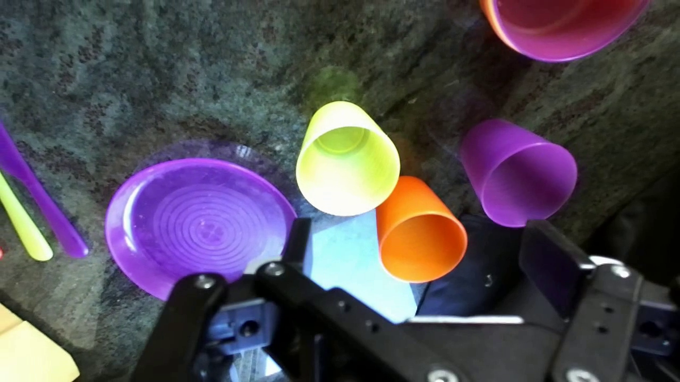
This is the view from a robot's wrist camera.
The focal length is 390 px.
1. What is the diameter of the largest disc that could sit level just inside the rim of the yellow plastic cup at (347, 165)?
about 7.1 centimeters
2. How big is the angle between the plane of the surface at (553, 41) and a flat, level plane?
about 77°
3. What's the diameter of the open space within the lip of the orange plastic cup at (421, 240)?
about 7.2 centimeters
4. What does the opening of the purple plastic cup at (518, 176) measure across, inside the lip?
about 6.9 centimeters
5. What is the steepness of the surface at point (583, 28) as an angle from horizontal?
about 77°
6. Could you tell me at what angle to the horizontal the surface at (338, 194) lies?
about 86°
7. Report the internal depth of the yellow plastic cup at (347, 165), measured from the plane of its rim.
about 8.3 centimeters
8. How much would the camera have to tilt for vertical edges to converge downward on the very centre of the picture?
about 31°
